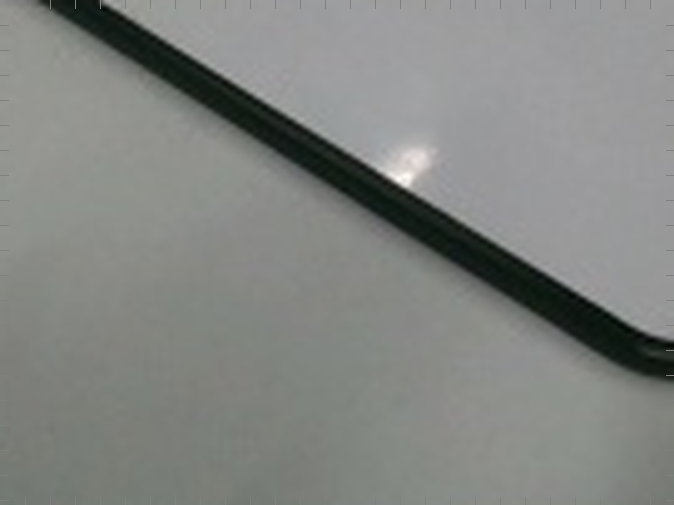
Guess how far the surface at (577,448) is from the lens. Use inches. 5.6
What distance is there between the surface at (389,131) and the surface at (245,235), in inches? 1.2
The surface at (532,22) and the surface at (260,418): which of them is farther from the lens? surface at (532,22)
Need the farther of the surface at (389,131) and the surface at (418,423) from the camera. surface at (389,131)
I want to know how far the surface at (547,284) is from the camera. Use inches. 6.1
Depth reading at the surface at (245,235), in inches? 6.3
